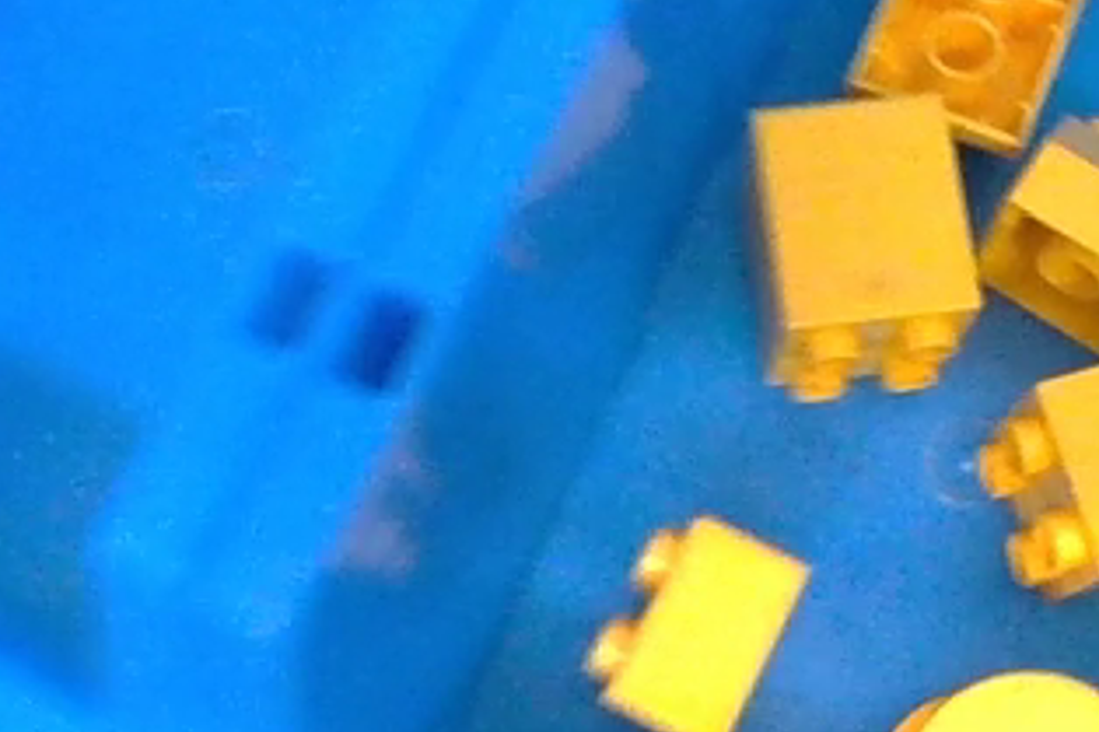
[request] If this image were shown on a transparent display and viewed from its front, is the plain-faced block seen at <866, 239> to the left or right of the tiny two-stud brick seen at <698, 635>?
[reply] Right.
[request] Shifting the tiny two-stud brick seen at <698, 635> which way, left or right in the camera view, would widen the horizontal gap between it and the plain-faced block seen at <866, 239>?
[reply] Left.
